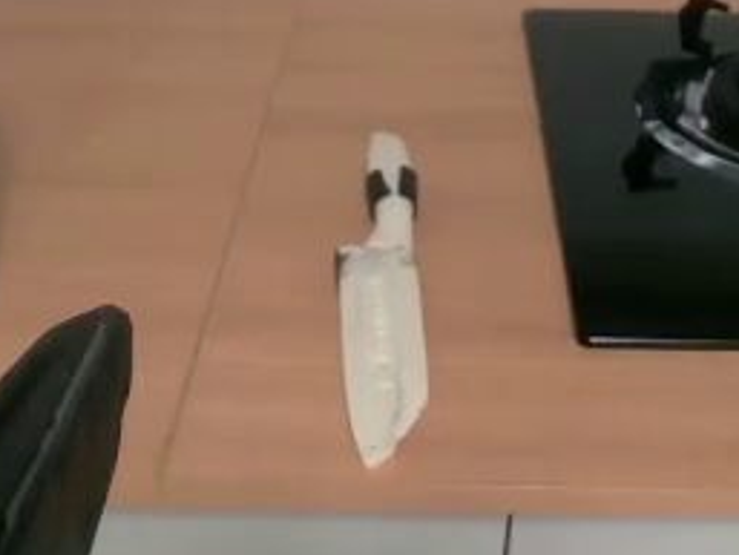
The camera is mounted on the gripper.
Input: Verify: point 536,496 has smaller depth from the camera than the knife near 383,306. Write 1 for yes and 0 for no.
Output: 1
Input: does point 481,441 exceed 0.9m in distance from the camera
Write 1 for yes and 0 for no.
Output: 0
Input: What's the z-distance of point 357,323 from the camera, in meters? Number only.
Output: 0.484
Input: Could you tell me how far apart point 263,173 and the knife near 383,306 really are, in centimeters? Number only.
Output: 16.1
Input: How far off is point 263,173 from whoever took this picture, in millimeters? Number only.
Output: 608
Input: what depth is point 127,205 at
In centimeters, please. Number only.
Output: 58.4
